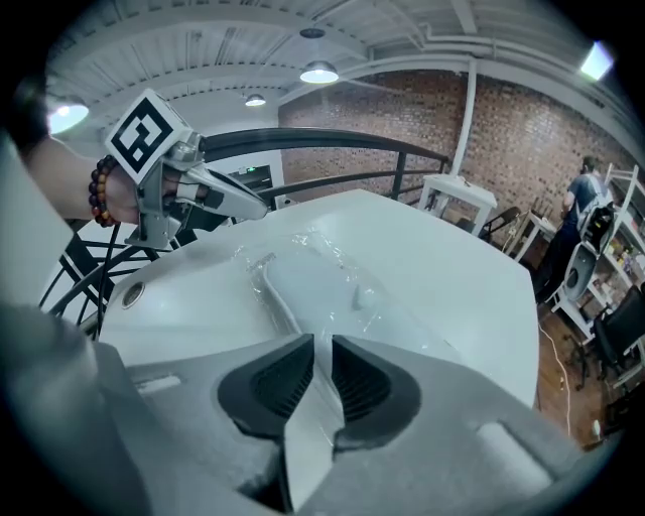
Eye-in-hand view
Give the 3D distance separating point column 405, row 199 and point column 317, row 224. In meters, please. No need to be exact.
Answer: Approx. 2.92 m.
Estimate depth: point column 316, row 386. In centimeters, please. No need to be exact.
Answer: Approx. 11 cm.
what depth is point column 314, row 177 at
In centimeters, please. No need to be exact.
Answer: Approx. 419 cm.
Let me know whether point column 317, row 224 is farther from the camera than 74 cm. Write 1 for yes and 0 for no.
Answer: 0
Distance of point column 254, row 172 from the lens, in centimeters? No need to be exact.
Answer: Approx. 470 cm.
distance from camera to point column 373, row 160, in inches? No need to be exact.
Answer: Approx. 105 in.
